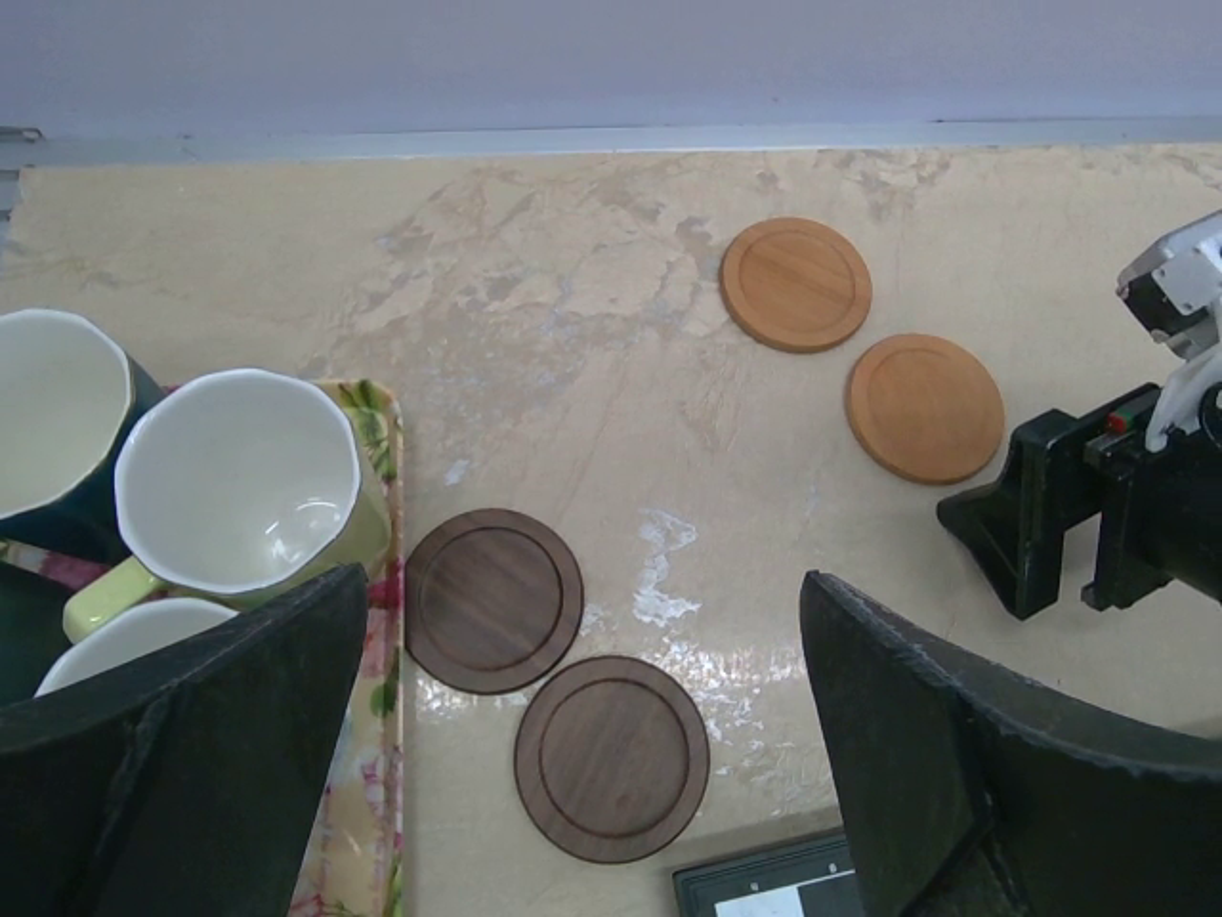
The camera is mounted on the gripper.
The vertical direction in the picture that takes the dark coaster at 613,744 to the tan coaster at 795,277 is up.
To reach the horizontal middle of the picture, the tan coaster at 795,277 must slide left.
